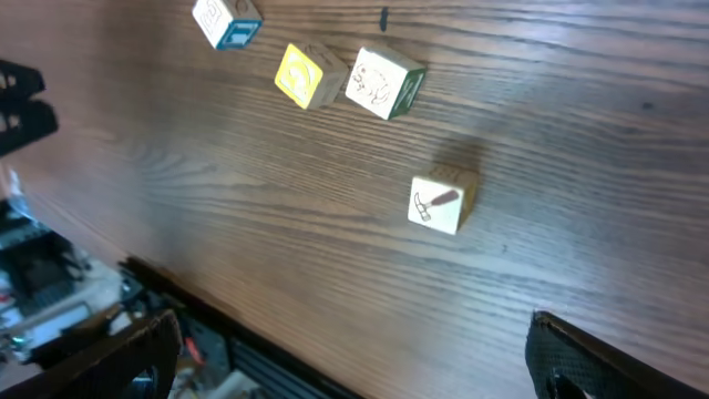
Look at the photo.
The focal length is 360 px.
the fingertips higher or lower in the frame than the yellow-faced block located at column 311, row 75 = lower
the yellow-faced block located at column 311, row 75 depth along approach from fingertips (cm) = 15.7
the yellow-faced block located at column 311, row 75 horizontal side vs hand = left
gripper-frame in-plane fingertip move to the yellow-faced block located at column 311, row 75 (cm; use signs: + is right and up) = (-2.5, 4.8)
